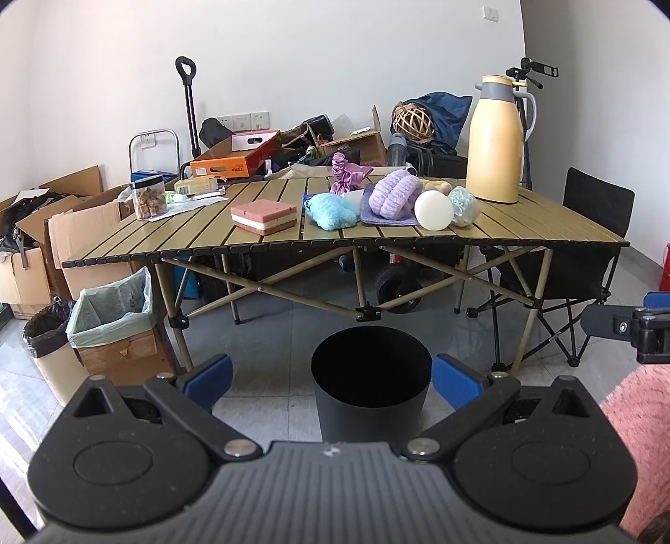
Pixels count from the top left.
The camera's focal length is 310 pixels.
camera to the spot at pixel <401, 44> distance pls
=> 1.177 m
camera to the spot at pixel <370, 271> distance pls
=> 1.431 m
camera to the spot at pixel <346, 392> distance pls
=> 0.691 m
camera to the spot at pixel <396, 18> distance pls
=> 1.109 m
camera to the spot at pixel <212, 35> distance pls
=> 1.079 m
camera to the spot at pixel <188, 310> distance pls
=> 1.196 m
